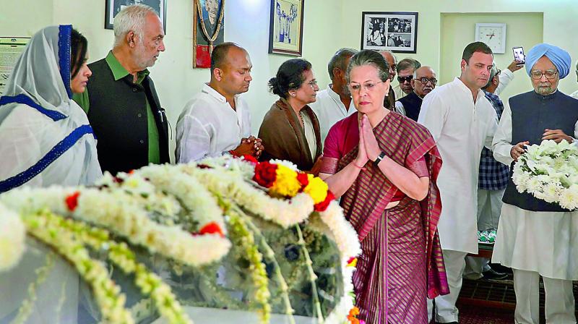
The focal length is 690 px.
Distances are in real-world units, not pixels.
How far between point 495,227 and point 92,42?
148 inches

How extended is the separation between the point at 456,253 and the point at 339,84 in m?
1.53

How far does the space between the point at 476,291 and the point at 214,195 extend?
4405 millimetres

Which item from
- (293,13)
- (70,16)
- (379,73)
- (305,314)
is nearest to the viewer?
(305,314)

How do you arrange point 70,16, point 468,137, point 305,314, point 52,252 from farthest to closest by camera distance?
point 468,137
point 70,16
point 305,314
point 52,252

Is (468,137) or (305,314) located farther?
(468,137)

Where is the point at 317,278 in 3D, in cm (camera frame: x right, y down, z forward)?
(9, 38, 224)

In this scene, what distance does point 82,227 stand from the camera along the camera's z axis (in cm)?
154

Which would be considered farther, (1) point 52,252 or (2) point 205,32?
(2) point 205,32

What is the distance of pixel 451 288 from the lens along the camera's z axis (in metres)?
5.02

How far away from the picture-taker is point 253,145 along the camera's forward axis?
3.93 m

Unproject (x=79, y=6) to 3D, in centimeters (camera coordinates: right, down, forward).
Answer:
(-127, -94, 420)

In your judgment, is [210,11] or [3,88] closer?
[3,88]

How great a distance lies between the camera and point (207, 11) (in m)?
5.84

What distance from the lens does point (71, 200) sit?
1.57 m

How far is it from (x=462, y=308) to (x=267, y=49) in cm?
334

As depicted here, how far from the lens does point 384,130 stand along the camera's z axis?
337 cm

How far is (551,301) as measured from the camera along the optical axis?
470 cm

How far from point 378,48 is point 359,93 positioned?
6.41 m

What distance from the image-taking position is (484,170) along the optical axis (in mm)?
6004

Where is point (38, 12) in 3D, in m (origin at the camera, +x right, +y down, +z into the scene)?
(-1.43, -0.85, 3.96)

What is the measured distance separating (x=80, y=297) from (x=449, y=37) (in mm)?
8754

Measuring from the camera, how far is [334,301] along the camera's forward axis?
7.62ft
